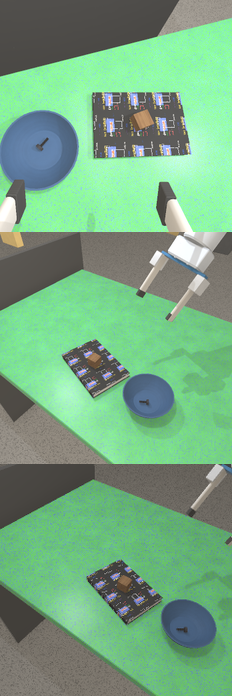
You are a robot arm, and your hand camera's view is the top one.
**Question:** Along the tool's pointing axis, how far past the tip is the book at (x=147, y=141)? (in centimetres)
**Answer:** 23.0 centimetres

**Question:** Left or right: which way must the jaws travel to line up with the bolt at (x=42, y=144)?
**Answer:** left

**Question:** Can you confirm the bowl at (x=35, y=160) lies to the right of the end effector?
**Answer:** no

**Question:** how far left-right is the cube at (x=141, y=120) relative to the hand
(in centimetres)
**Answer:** right by 8.8 centimetres

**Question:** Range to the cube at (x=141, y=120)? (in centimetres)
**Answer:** 36.9 centimetres

